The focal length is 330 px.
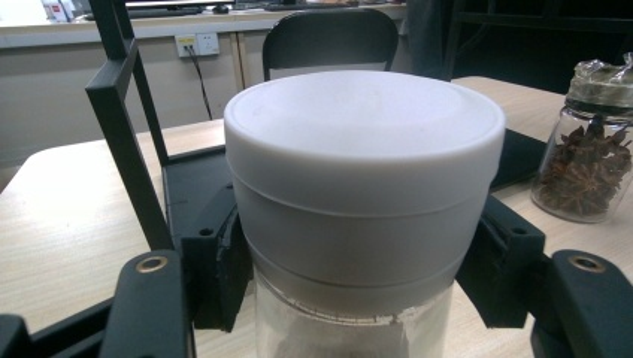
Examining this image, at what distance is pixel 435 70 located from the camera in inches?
66.69

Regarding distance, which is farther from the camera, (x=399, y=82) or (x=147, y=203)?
(x=147, y=203)

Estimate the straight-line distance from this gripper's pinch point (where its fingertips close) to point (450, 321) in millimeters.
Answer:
175

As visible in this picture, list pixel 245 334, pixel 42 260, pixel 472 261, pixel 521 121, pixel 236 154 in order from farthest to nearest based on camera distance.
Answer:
1. pixel 521 121
2. pixel 42 260
3. pixel 245 334
4. pixel 472 261
5. pixel 236 154

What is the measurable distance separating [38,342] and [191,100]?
5.982 ft

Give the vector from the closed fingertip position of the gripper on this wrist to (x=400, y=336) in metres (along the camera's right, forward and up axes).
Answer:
(0.010, -0.038, -0.029)

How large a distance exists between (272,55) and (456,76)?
1053mm

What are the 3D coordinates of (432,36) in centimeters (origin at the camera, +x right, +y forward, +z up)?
(58.3, 162.8, 72.6)

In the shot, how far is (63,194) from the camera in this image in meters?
0.42

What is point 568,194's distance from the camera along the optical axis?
1.061ft

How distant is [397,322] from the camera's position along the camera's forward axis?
2.87 inches

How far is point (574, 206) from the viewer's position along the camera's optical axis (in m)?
0.32

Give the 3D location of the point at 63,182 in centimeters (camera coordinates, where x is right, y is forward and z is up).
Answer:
(-34.8, 44.2, -0.3)

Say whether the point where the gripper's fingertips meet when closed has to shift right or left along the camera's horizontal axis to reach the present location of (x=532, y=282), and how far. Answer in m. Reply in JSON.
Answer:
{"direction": "right", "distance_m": 0.038}

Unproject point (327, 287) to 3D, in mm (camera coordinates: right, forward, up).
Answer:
(2, 66, -22)

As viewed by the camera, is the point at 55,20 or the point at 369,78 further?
the point at 55,20

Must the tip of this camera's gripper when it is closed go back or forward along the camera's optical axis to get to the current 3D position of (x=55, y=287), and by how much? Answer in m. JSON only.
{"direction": "forward", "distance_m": 0.163}

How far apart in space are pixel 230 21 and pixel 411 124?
1835 mm

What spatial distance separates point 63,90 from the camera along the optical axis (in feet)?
4.80

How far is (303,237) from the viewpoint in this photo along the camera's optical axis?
0.200 ft

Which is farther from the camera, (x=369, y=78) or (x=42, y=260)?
(x=42, y=260)

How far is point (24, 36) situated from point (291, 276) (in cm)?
182.0

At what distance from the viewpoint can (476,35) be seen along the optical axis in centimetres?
153.5

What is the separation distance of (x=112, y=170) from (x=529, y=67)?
162.7 centimetres

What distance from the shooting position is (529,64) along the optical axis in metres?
1.41

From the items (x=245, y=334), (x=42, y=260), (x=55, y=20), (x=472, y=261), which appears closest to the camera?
(x=472, y=261)

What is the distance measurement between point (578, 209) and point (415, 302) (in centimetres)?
34.8
